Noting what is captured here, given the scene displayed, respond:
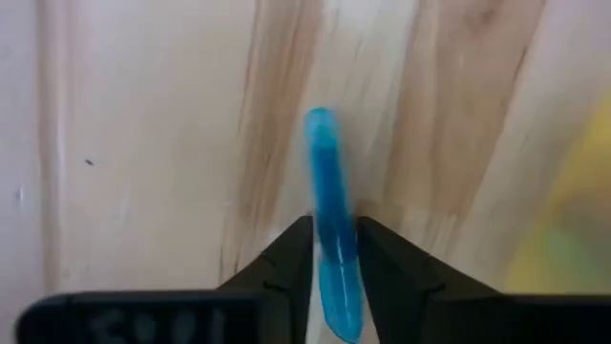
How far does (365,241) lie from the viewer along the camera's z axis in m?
0.09

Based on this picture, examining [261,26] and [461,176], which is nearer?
[261,26]

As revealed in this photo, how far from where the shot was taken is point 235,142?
0.10 m

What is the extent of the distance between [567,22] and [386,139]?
0.218 ft

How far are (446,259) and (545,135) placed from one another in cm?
5.8

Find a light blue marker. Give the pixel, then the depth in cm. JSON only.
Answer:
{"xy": [323, 157], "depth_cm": 9.9}

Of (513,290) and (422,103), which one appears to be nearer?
(422,103)

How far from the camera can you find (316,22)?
88 millimetres

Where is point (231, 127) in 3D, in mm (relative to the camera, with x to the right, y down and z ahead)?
(-24, -15, 96)

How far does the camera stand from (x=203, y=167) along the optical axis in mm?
99

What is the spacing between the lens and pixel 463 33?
9.4 cm

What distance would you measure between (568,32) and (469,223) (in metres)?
0.07

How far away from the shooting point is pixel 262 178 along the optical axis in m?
0.10

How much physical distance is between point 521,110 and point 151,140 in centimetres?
12.2

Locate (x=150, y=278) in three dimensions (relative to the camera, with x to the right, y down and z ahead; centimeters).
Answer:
(-5.7, 3.7, 11.1)

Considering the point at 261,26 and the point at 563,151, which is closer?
the point at 261,26

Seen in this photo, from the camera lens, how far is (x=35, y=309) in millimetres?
35

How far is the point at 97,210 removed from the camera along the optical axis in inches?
3.95
